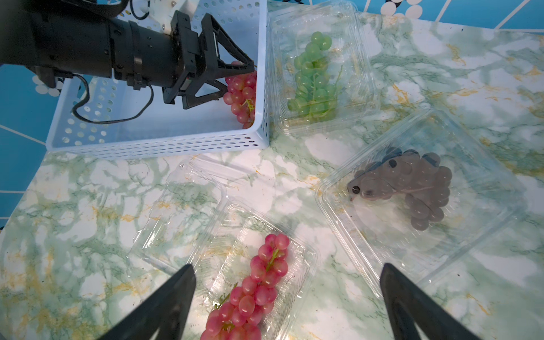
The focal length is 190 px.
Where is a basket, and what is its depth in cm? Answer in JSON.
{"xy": [170, 130], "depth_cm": 34.8}
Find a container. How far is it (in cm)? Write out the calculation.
Position in the image: (476, 194)
Opposite edges: (346, 251), (485, 150)
Apparent size = sqrt((485 - 346)^2 + (251 - 150)^2) = 172 px
True size: about 22.3 cm
Depth = focal length * true size / apparent size = 190 * 22.3 / 172 = 24.6 cm
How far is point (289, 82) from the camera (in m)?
0.33
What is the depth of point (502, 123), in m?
0.26
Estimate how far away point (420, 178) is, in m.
0.21
